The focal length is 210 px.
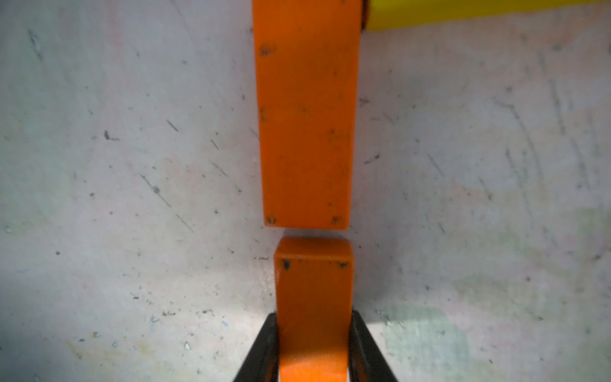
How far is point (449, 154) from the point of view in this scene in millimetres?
75

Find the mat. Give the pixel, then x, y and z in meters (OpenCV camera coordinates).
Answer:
[132, 165], at (-0.075, -0.013, 0.091)

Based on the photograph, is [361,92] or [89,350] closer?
[361,92]

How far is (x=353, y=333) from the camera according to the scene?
80 mm

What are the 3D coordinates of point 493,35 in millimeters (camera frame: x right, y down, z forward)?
(56, -46, 65)

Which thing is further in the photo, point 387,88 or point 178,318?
point 178,318

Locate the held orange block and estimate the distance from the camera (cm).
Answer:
(314, 290), 7.9 cm

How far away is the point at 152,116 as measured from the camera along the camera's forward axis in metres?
0.084

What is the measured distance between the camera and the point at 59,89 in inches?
3.38

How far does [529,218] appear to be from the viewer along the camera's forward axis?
78 mm

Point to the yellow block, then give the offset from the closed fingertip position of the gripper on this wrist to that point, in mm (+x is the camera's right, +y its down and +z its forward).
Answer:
(462, 13), offset (44, -100, -34)

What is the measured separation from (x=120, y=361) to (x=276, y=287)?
0.405 ft

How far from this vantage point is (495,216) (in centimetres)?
7.9

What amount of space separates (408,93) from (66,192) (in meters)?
0.151

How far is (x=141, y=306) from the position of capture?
0.369 ft

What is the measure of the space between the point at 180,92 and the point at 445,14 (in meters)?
0.090

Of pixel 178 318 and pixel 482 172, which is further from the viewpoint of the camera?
pixel 178 318

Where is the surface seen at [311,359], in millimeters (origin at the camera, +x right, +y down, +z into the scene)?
(1, 59, 85)

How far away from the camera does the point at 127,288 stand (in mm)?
110

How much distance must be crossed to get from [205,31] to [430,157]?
8.9 cm
